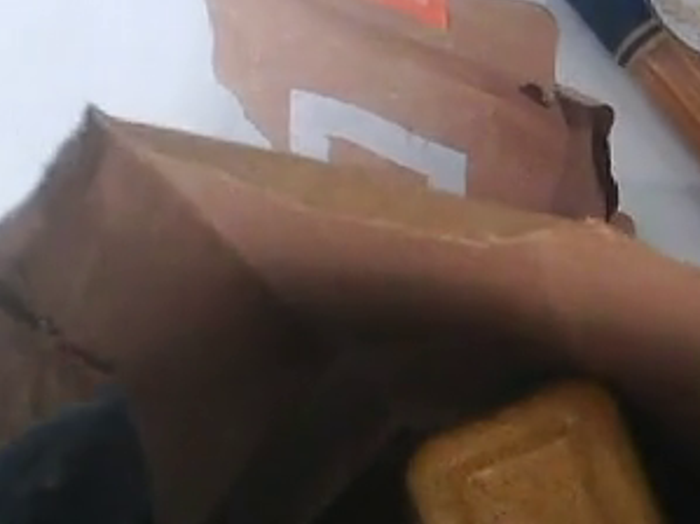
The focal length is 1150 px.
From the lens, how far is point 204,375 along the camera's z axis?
0.304 m

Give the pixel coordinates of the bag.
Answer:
(228, 218)

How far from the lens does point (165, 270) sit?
272mm

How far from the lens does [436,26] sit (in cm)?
30.8

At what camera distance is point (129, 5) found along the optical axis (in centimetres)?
54.8

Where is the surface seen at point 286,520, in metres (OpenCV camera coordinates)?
(-0.018, 0.078, 0.366)

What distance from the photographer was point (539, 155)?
33.1 centimetres

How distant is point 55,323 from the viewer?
253 mm

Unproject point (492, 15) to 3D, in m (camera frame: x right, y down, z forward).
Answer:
(0.036, -0.064, 0.292)

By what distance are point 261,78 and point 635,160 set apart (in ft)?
0.532

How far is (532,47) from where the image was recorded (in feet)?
0.966

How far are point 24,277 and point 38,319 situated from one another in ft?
0.034

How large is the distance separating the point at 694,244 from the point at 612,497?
19.8 cm

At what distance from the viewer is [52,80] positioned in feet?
1.784

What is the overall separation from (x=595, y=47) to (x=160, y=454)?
0.855 ft

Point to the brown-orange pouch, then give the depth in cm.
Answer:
(392,85), 34.4 cm
